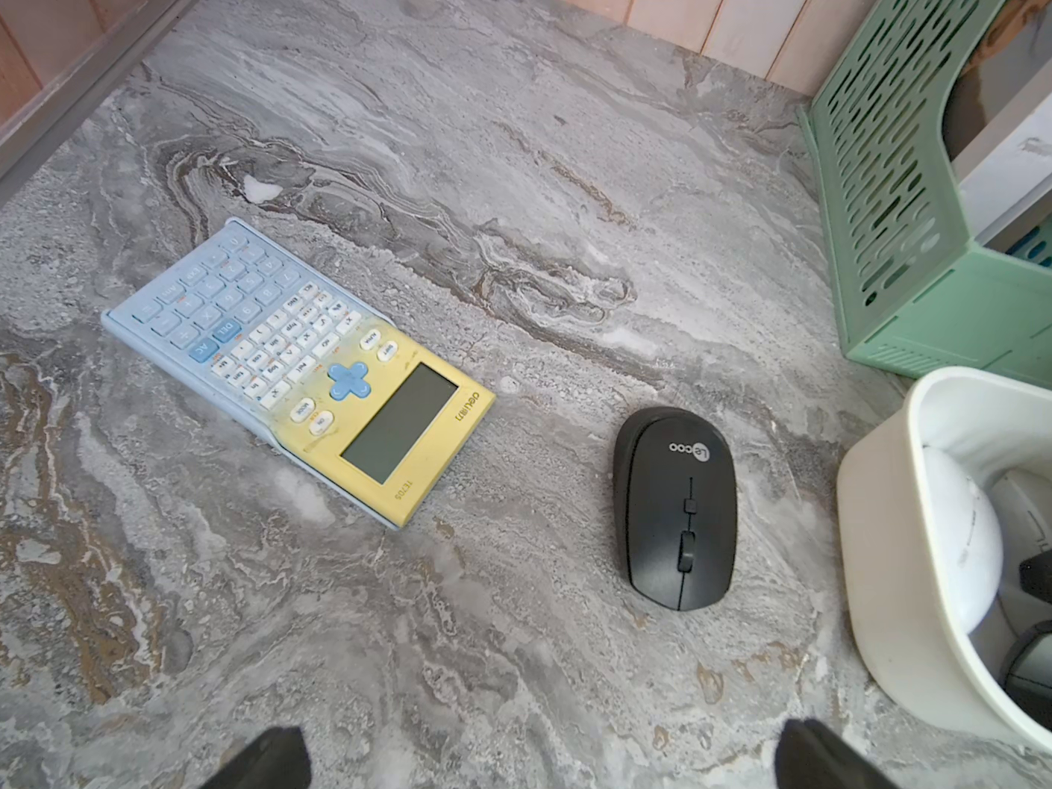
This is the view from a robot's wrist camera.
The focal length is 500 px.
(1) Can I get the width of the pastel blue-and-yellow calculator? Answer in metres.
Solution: 0.080 m
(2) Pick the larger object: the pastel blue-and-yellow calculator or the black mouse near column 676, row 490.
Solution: The pastel blue-and-yellow calculator
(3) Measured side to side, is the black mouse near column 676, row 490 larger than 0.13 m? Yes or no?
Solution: No
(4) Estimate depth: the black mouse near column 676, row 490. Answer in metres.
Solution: 0.231 m
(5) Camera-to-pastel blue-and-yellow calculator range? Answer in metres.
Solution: 0.233 m
